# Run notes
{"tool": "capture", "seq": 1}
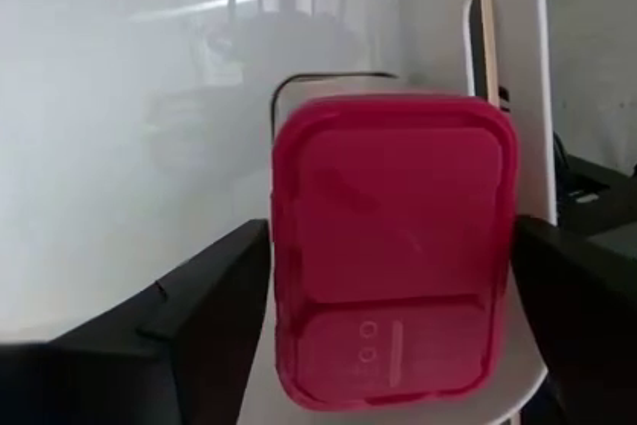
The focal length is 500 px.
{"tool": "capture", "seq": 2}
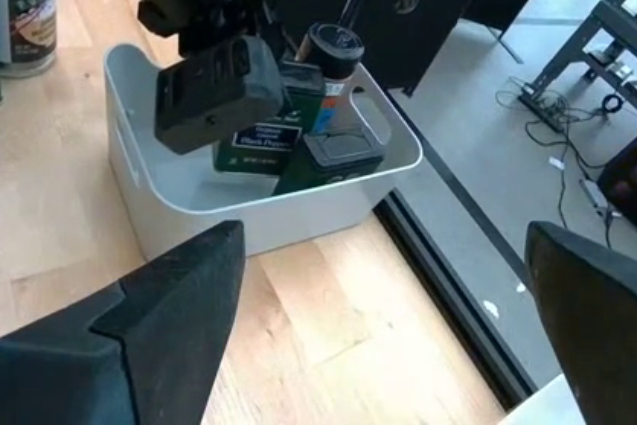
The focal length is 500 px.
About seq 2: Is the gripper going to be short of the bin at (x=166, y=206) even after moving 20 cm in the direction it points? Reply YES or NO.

NO

